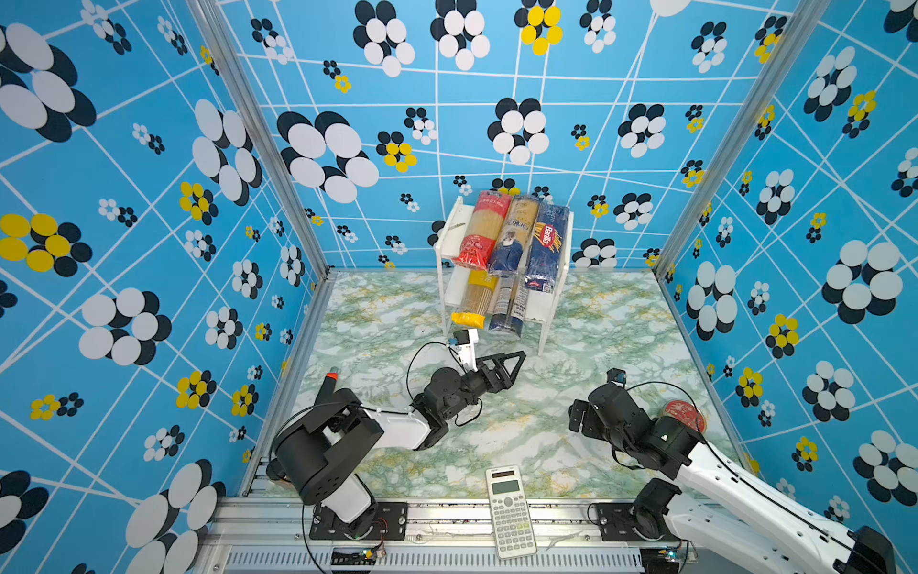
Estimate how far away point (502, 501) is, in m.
0.765
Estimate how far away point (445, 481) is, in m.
0.808
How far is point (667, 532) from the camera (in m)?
0.640
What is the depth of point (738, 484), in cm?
48.3
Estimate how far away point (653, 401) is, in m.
0.925
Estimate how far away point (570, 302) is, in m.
1.138
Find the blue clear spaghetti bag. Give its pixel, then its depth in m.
(509, 256), 0.738 m
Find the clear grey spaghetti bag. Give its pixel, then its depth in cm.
(510, 305), 88.1 cm
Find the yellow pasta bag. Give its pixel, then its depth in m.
(482, 283), 0.930 m
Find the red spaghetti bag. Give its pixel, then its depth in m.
(476, 250), 0.742 m
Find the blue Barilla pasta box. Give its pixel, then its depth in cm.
(551, 231), 78.4 cm
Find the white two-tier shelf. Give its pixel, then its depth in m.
(540, 308), 0.898 m
